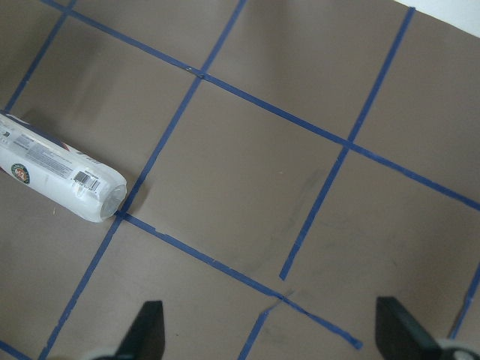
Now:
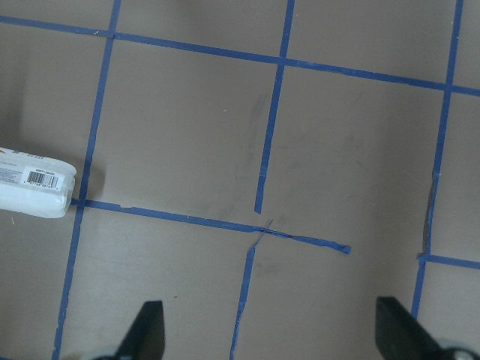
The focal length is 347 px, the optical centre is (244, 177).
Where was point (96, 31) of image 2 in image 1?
[189, 68]
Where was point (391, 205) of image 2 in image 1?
[414, 315]
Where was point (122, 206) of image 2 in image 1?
[157, 230]
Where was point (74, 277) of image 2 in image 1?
[89, 282]
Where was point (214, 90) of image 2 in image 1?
[277, 151]
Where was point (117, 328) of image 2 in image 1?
[111, 346]
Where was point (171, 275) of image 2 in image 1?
[179, 312]
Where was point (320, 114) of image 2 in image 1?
[370, 204]
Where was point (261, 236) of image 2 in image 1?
[278, 303]
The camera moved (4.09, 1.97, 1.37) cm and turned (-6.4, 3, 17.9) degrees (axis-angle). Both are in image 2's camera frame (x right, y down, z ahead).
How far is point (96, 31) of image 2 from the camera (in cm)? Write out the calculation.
Same point in image 1: (189, 68)
Lens distortion: small
Corrected for the turn = (189, 68) rotated by (6.4, -3, -17.9) degrees = (129, 49)
Disparity in x = 129 - 96 = 33 px
Pixels from centre = 129 - 244 = -115 px
Depth = (focal length * move right - pixels from centre * move ahead) / disparity = (347 * 4.09 - (-115) * 1.37) / 33 = (1419.23 - (-157.55)) / 33 = 1576.78 / 33 = 47.8 cm
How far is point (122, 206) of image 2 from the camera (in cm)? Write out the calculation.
Same point in image 1: (157, 230)
Lens distortion: small
Corrected for the turn = (157, 230) rotated by (6.4, -3, -17.9) degrees = (154, 219)
Disparity in x = 154 - 122 = 32 px
Pixels from centre = 154 - 244 = -90 px
Depth = (focal length * move right - pixels from centre * move ahead) / disparity = (347 * 4.09 - (-90) * 1.37) / 32 = (1419.23 - (-123.3)) / 32 = 1542.53 / 32 = 48.2 cm
